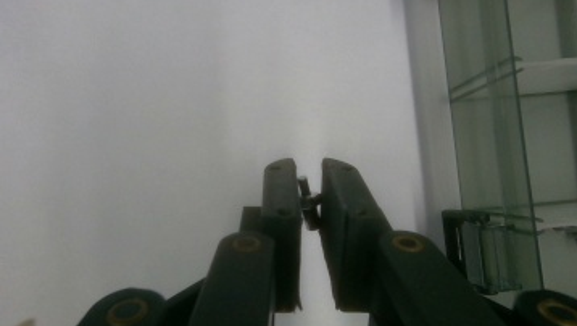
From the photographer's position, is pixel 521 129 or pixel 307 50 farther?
pixel 307 50

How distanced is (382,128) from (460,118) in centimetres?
2.9

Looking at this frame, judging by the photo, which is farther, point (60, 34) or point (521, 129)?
point (60, 34)

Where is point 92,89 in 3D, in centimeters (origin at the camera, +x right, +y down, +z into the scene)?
(-7.9, -3.0, 13.8)

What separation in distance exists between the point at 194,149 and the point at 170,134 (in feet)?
0.037

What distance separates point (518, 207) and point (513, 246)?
12 millimetres

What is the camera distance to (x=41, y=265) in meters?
0.133

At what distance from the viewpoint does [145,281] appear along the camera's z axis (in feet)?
0.446

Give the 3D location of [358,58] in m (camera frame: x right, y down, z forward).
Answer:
(0.029, -0.043, 0.147)

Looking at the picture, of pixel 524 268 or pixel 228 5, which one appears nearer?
pixel 524 268

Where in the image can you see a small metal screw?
(303, 200)

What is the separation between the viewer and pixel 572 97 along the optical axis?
0.150 meters

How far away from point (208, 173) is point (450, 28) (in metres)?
0.114

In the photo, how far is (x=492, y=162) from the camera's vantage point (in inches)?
4.71

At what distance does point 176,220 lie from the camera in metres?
0.138

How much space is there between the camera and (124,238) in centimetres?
13.6

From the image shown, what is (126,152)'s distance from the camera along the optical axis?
138 millimetres

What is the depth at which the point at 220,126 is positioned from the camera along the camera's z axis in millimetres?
141
